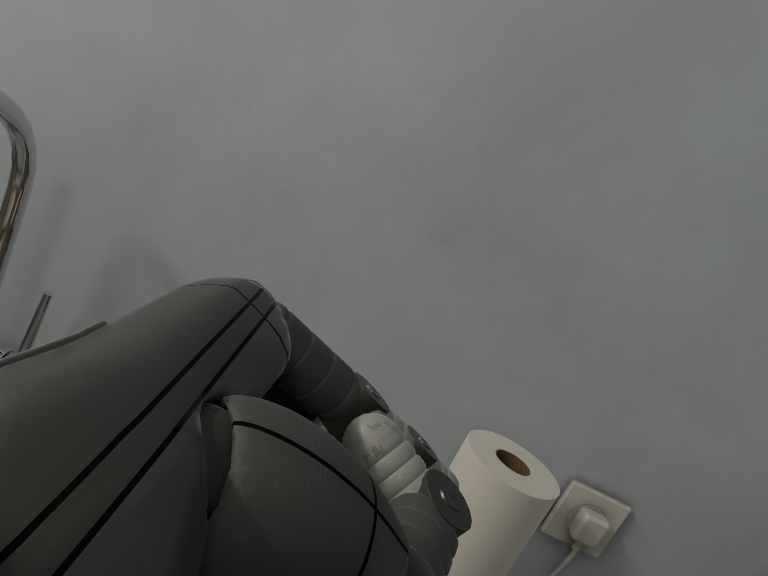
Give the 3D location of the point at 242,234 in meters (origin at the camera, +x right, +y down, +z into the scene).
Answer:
(-0.172, -0.065, 0.672)

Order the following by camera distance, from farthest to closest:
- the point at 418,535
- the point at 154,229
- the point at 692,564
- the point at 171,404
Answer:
the point at 692,564 → the point at 154,229 → the point at 418,535 → the point at 171,404

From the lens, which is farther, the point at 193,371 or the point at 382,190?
the point at 382,190

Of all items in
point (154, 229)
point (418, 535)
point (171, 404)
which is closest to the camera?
point (171, 404)

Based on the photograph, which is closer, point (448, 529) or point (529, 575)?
point (448, 529)

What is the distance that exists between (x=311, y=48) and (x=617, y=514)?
2.227 feet

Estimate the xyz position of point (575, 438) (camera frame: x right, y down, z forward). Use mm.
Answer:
(241, 190, 697)

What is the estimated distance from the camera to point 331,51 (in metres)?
0.617

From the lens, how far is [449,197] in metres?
0.643

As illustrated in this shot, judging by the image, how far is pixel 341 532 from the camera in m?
0.076

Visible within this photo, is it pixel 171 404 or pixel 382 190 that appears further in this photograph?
pixel 382 190

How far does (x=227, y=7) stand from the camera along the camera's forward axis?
61.5 cm

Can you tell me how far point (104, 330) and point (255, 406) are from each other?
1.03 inches

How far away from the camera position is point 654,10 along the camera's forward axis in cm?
58.3

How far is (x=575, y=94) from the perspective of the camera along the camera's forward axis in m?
0.607

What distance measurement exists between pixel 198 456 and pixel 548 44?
2.081 ft

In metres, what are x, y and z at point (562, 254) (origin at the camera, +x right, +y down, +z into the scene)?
(0.209, -0.039, 0.647)

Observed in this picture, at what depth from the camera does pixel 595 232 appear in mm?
639

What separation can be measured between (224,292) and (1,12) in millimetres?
743

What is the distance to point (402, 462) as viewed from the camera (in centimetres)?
11.5

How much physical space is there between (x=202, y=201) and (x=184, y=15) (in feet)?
0.678

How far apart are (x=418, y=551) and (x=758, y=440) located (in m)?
0.755

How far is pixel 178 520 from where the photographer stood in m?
0.061
